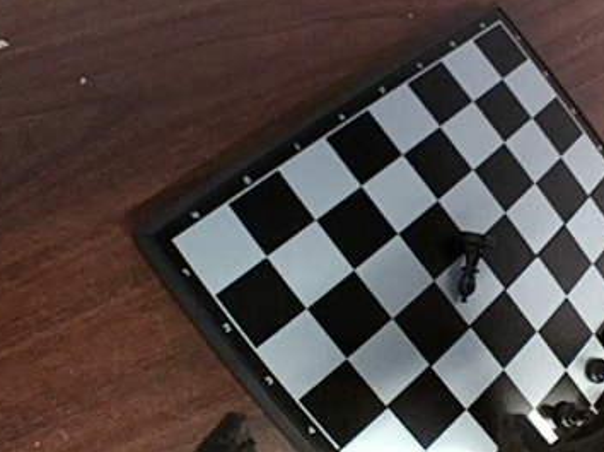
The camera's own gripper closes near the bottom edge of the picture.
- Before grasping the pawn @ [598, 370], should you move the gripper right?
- yep
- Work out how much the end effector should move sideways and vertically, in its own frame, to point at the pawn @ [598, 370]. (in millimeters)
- To center the pawn @ [598, 370] on the tool axis, the gripper moves 132 mm right and 164 mm down.
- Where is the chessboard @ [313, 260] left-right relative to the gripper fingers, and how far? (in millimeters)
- To be in line with the chessboard @ [313, 260], the fingertips should slide 32 mm left.
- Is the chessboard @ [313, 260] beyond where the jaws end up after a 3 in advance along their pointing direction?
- yep
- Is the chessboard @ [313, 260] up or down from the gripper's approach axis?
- In the gripper's own frame, pointing straight at the chessboard @ [313, 260] requires the gripper to move down.
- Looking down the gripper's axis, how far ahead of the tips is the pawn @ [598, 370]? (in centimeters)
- Along where the gripper points, the separation between its tips and the pawn @ [598, 370] is 16.4 cm.
